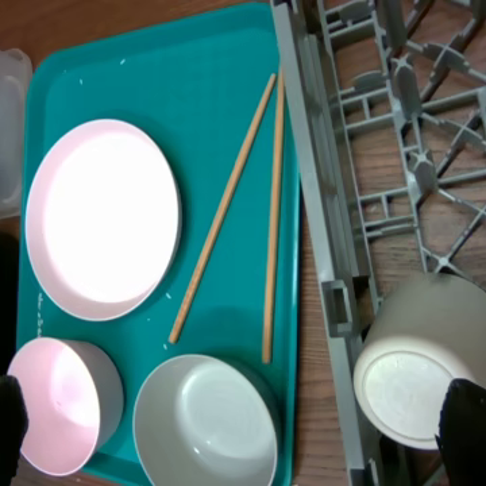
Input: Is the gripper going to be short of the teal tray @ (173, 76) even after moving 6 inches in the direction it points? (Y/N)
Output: Y
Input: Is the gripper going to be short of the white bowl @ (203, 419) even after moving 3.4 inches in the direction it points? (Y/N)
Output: Y
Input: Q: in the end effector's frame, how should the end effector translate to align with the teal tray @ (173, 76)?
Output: 2.2 inches left and 1.7 inches up
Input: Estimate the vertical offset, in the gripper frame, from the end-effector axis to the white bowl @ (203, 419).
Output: 8.4 inches down
